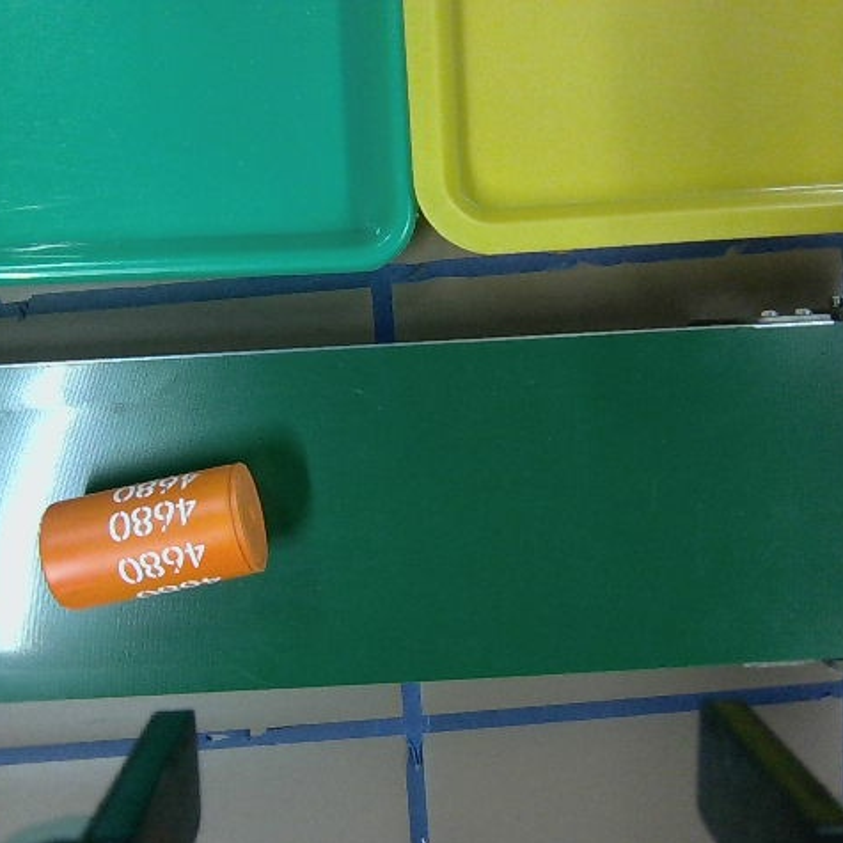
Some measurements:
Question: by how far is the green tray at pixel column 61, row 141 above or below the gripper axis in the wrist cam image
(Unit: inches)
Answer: Up 6.9 inches

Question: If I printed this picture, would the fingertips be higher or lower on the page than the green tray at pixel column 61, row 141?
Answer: Lower

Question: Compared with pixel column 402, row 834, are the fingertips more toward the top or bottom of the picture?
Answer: Top

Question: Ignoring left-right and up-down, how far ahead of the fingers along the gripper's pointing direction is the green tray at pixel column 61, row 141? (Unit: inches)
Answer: Approx. 10.1 inches

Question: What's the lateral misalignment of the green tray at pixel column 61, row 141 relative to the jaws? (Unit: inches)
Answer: Left 6.6 inches

